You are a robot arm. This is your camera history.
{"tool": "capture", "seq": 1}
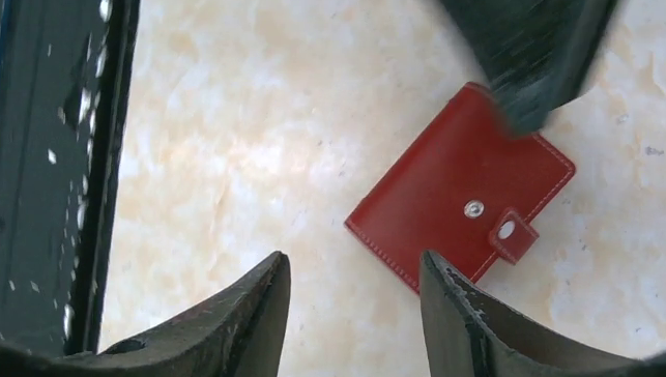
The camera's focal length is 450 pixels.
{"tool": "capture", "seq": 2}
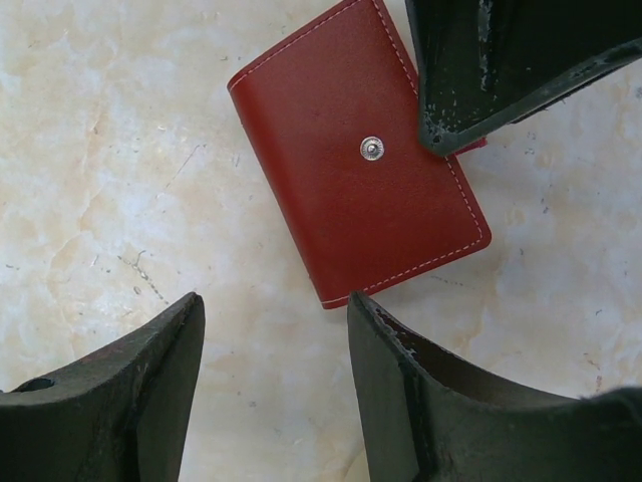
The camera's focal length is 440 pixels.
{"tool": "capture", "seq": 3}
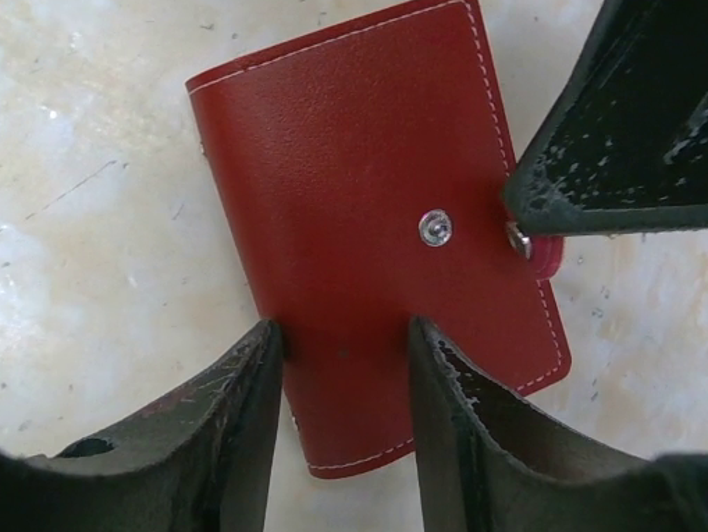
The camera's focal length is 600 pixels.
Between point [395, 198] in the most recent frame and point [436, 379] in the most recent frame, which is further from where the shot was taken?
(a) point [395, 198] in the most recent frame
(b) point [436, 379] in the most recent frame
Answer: a
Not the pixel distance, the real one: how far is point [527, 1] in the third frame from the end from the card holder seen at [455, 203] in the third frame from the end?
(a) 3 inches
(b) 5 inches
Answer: b
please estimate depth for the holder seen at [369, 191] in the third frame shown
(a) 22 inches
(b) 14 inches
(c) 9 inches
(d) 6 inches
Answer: d
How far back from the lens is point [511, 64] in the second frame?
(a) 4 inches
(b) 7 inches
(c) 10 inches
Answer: a
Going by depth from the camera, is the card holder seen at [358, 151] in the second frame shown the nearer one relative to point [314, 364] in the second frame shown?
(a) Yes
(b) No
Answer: a
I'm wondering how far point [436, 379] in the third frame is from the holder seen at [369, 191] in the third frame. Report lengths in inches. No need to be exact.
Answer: 2 inches
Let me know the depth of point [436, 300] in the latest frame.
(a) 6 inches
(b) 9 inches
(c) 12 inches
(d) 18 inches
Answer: a
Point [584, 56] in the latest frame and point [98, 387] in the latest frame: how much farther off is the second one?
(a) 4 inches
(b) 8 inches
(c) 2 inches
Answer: c
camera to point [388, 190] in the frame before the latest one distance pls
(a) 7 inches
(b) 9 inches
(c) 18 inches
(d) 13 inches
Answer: a
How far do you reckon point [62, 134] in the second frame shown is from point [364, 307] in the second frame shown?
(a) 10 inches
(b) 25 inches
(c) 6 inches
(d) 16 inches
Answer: c
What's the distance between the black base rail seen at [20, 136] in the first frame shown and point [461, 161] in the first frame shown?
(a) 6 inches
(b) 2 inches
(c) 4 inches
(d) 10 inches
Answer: d
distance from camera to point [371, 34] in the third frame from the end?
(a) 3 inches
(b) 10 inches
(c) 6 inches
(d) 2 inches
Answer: b
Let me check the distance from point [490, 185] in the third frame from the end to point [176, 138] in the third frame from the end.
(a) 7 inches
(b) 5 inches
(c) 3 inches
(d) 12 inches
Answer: a
